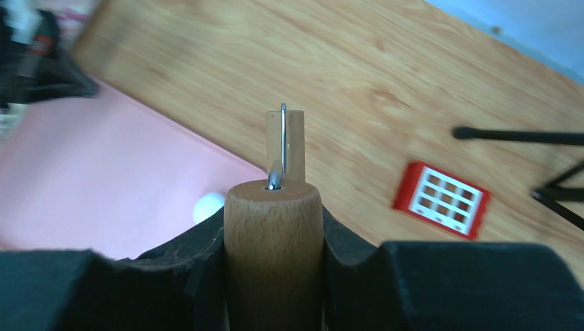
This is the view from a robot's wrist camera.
Q1. Depth estimate for the spot at x=403, y=27, please. In centimetres, please.
A1. 39.5

Q2. the depth at the spot at x=494, y=149, in centimetres?
A2. 38.8

Q3. Estimate the true distance between the spot at x=473, y=14 and the spot at x=403, y=27. In centimetres, please.
A3. 10.5

Q4. Estimate the real-world distance between the spot at x=525, y=29 and the spot at x=539, y=198. In centimetres, please.
A4. 22.6

Q5. What's the depth of the spot at x=525, y=29 in this frame, in centimetres?
A5. 39.6

